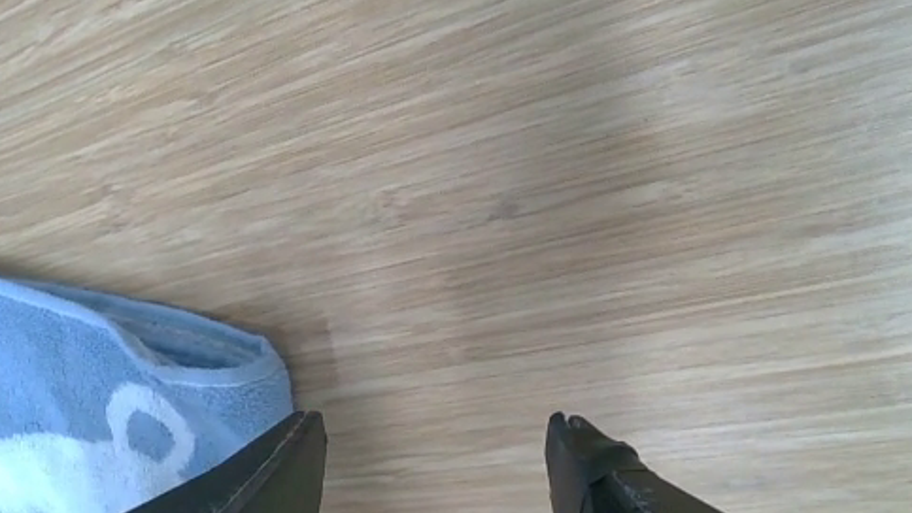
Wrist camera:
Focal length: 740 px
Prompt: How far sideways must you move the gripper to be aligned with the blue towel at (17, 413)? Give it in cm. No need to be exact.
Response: Relative to the jaws, the side-to-side position of the blue towel at (17, 413) is 16 cm to the left.

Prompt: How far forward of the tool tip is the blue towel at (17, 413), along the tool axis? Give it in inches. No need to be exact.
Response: The approach depth from the fingertips to the blue towel at (17, 413) is about 3 in.

